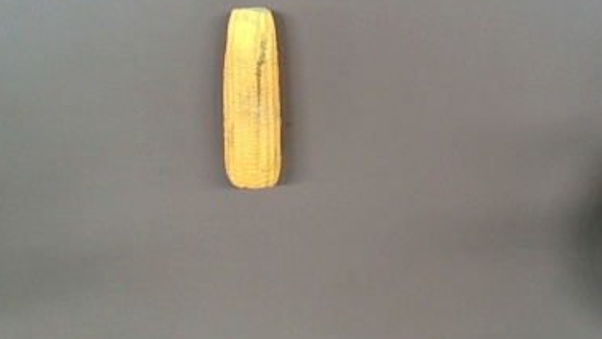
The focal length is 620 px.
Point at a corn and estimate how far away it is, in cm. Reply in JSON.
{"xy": [250, 53], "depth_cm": 50.8}
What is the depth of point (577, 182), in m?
0.581
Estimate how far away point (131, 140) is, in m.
0.568
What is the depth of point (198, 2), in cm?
53.7
